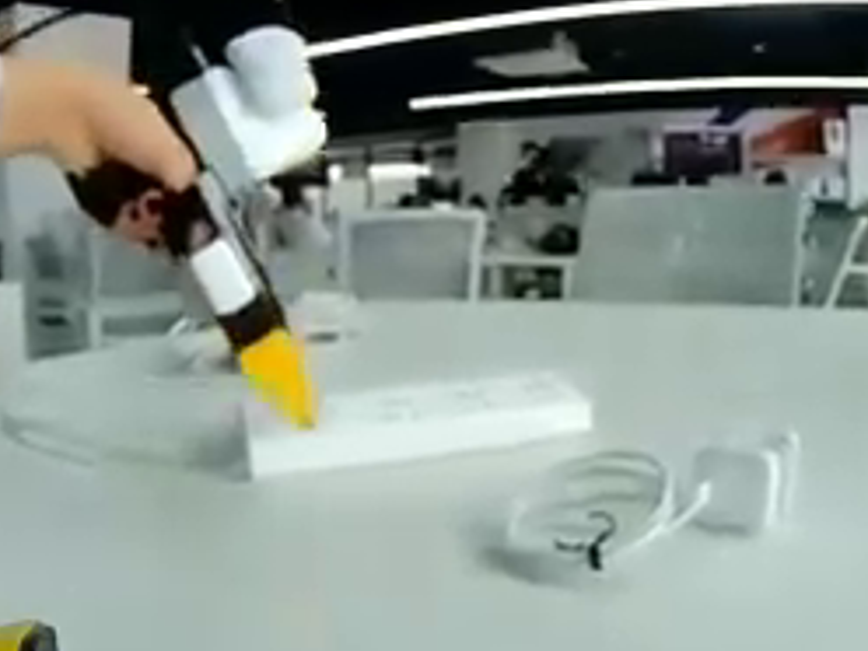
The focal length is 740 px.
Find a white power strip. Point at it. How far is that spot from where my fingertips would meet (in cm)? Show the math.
Where the fingertips would meet: at (549, 620), depth ~ 12.8 cm
White power strip: at (418, 421), depth ~ 39.4 cm
Forward = object depth - fingertip depth = 39.4 - 12.8 = 26.6 cm
Right of the fingertips ~ -4.9 cm
Down from the fingertips ~ 0.0 cm
Total distance = sqrt(forward**2 + right**2 + down**2) = sqrt(26.6**2 + (-4.9)**2 + 0.0**2) = 27.0 cm
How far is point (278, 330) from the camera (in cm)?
33.9
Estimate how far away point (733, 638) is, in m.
0.20
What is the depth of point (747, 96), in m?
4.52
